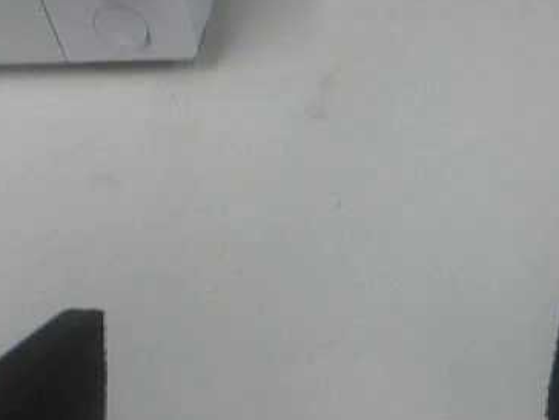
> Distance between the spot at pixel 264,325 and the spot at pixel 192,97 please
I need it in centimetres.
18.6 cm
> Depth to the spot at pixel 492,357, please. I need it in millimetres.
393 mm
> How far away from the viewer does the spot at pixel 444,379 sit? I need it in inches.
15.3 in
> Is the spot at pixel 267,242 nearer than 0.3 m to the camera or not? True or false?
False
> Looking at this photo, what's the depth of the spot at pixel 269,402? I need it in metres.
0.393 m
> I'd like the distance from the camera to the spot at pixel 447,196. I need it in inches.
18.0 in
